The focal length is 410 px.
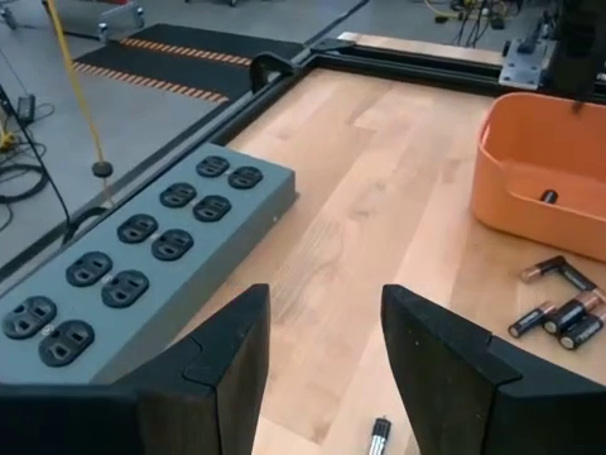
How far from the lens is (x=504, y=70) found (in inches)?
23.81

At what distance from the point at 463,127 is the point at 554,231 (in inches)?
8.53

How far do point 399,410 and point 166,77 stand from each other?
2.880 m

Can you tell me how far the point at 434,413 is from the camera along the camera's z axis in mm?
77

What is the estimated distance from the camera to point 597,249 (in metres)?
0.343

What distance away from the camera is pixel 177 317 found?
302mm

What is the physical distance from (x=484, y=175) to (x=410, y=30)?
10.930 feet

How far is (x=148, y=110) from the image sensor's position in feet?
7.861

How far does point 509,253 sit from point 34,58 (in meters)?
3.754

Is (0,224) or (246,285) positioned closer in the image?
(246,285)

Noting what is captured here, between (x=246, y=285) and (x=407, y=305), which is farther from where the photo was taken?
(x=246, y=285)

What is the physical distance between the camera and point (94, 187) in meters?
1.874

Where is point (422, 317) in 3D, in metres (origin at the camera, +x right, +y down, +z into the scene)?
(0.024, 0.018, 0.084)

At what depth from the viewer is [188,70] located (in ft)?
9.203

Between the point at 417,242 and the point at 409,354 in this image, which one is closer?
the point at 409,354

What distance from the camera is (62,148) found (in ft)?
6.994

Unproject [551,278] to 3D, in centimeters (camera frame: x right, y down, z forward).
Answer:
(20.6, 4.3, 34.0)

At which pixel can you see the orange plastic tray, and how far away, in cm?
(595, 152), 40.9 cm
